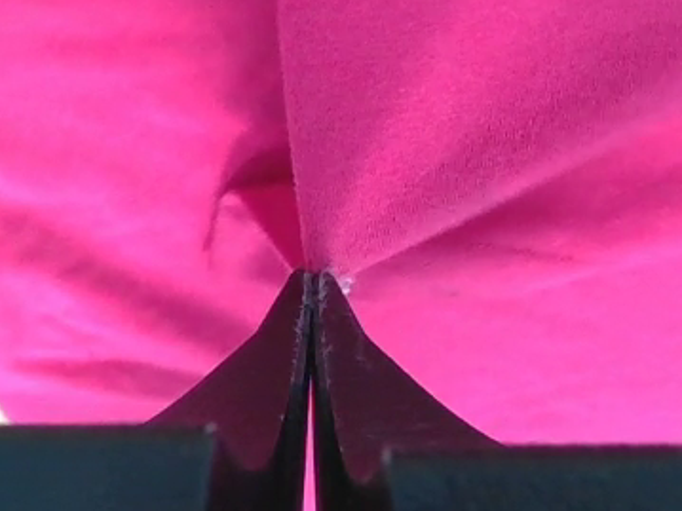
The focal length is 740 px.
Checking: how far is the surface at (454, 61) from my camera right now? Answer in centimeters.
Approx. 15.3 cm
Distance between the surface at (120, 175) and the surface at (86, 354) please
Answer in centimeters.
Approx. 7.4 cm
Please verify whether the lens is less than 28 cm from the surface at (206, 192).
Yes
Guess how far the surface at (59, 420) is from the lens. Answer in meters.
Approx. 0.267 m
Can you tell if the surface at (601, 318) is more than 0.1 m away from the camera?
Yes
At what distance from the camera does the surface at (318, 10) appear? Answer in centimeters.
Approx. 14.3 cm
